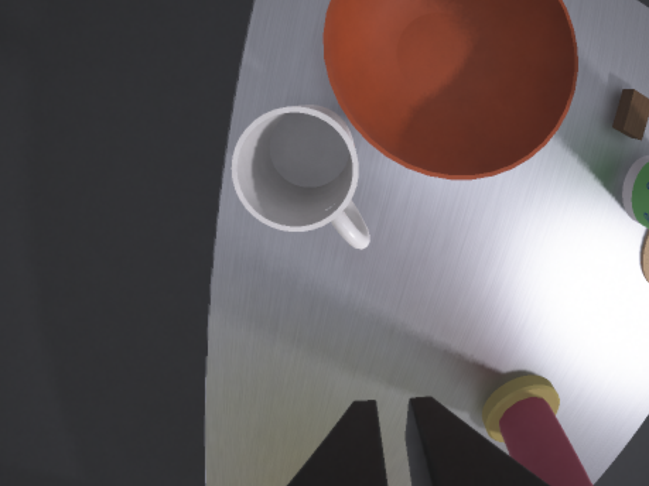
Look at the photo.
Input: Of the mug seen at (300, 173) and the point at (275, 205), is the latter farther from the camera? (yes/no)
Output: no
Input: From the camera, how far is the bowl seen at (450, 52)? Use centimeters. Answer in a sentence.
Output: The bowl seen at (450, 52) lies at roughly 26.7 centimeters from the camera.
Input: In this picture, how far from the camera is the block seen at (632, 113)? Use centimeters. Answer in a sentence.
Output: The distance from the camera to the block seen at (632, 113) is 25.7 centimeters.
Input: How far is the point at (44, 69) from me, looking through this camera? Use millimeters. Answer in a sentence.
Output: The point at (44, 69) is at a depth of 900 millimeters.
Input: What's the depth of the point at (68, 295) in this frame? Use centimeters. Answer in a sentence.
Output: Measured from the camera, the point at (68, 295) is 115.7 centimeters away.
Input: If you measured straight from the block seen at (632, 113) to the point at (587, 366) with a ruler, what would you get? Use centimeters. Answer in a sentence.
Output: The direct distance between the block seen at (632, 113) and the point at (587, 366) works out to 27.6 centimeters.
